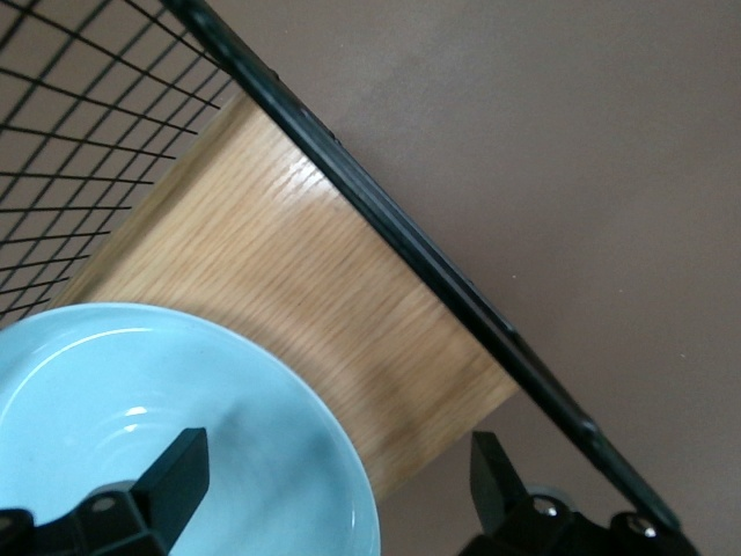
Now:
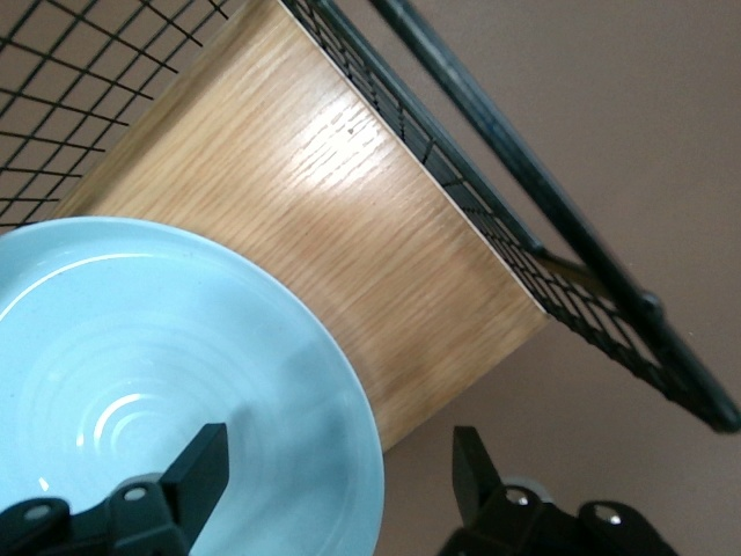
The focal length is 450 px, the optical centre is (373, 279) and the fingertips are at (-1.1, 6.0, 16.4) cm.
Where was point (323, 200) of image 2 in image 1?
[314, 273]
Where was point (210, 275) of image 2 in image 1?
[207, 344]
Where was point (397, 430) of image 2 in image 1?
[392, 482]
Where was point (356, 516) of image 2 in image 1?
out of view
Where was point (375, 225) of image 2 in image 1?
[363, 294]
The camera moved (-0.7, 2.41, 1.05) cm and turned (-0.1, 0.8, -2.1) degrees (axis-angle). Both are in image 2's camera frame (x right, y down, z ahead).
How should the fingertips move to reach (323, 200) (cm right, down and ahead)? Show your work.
Same point in image 1: (314, 273)
Lens distortion: small
Without the rotation = (314, 273) rotated by (0.1, -0.8, 2.1) degrees = (308, 270)
Parallax in y = 270 - 200 = 70 px
Pixels from centre = 270 - 279 = -9 px
Depth = (focal length × move down - pixels from centre × move ahead) / parallax = (450 × 2.41 - (-9) × 1.05) / 70 = (1084.5 - (-9.45)) / 70 = 1093.95 / 70 = 15.6 cm
Right of the camera = (x - centre x) × depth / focal length = (323 - 373) × 15.6 / 450 = -1.7 cm
Down from the camera = (y - centre y) × depth / focal length = (200 - 279) × 15.6 / 450 = -2.7 cm
From the fingertips = (right, down, depth) - fingertips = (-1.7, -2.7, 15.6) - (-1.1, 6.0, 16.4) = (-0.6, -8.7, -0.8) cm
Is that point where the fingertips would close? no
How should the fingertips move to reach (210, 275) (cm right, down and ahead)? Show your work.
Same point in image 1: (207, 344)
Lens distortion: small
Without the rotation = (207, 344) rotated by (0.1, -0.8, 2.1) degrees = (198, 337)
Parallax in y = 337 - 275 = 62 px
Pixels from centre = 337 - 279 = 58 px
Depth = (focal length × move down - pixels from centre × move ahead) / parallax = (450 × 2.41 - 58 × 1.05) / 62 = (1084.5 - 60.9) / 62 = 1023.6 / 62 = 16.5 cm
Right of the camera = (x - centre x) × depth / focal length = (210 - 373) × 16.5 / 450 = -6.0 cm
Down from the camera = (y - centre y) × depth / focal length = (275 - 279) × 16.5 / 450 = -0.1 cm
From the fingertips = (right, down, depth) - fingertips = (-6.0, -0.1, 16.5) - (-1.1, 6.0, 16.4) = (-4.9, -6.1, 0.1) cm
Is that point where the fingertips would close? no
